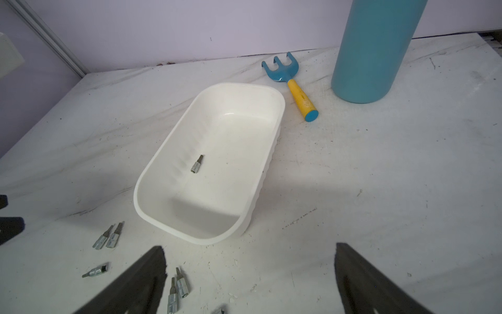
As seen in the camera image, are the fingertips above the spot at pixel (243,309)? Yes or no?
yes
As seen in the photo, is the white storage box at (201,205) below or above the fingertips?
above
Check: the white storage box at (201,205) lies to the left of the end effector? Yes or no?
yes
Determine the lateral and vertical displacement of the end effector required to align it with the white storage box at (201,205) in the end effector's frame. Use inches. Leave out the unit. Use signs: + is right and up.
[-2.9, -4.0]
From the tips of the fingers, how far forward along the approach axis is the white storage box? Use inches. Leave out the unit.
5.8
